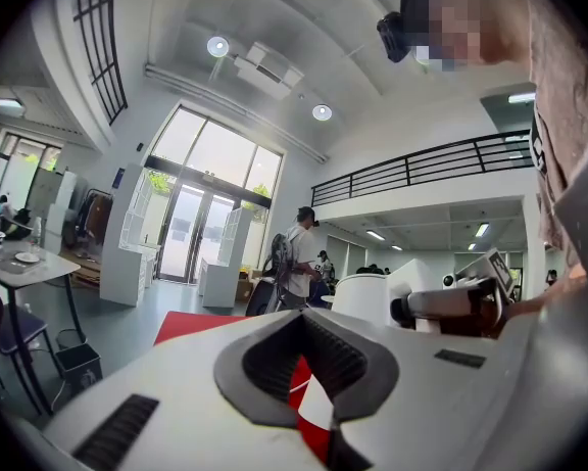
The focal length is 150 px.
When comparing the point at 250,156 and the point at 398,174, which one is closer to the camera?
the point at 398,174

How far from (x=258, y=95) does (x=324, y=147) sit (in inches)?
101.22

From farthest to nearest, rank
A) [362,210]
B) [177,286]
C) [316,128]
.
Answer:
[316,128]
[362,210]
[177,286]

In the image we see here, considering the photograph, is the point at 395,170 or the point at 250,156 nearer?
the point at 395,170

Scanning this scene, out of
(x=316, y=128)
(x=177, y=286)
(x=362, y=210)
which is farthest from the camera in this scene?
(x=316, y=128)

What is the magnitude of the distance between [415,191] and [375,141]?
1.808 meters

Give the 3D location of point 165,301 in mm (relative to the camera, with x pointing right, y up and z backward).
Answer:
(-1807, -941, -1712)

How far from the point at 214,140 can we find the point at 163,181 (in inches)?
61.66

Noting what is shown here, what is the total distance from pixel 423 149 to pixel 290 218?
351.8 centimetres

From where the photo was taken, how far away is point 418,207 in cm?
225.7

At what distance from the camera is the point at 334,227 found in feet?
17.454

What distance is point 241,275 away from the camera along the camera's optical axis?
314.0cm

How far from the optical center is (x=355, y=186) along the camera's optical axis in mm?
3534

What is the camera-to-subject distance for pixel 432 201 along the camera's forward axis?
2027 mm

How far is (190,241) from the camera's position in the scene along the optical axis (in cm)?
294.2

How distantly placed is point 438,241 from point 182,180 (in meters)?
7.319

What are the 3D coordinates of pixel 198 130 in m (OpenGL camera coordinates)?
(-2.314, 2.541, -2.938)

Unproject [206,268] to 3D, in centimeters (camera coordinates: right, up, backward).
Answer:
(-139.2, -52.4, -224.1)

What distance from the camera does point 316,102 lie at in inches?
132.38

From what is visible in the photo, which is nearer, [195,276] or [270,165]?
[195,276]

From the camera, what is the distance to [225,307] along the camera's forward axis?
2271mm

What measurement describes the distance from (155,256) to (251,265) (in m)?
2.116

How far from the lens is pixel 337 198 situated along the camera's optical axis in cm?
396.1
